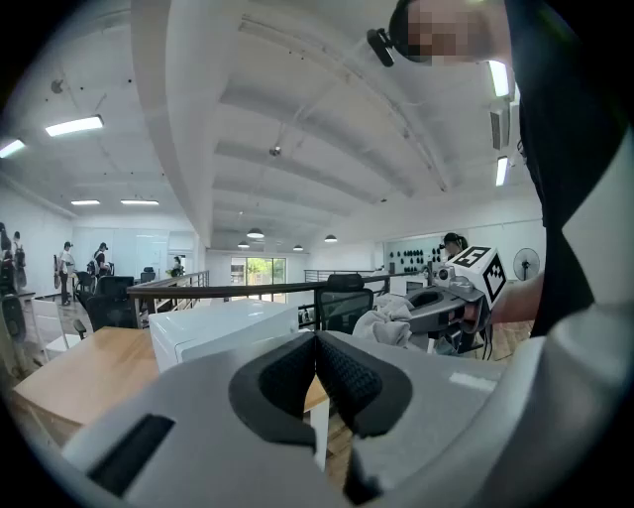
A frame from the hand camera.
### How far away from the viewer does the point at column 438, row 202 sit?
4.08 m

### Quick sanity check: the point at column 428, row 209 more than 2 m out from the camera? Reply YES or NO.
YES

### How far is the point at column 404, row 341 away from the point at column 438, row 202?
5.87 m

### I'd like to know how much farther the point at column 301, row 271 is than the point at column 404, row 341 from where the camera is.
6.07 m

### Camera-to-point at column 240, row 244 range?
5.76 m

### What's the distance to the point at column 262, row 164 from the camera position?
3.06 m

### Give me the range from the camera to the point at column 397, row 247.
5.79 m

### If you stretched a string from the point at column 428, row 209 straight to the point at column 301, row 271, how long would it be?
5.31 m

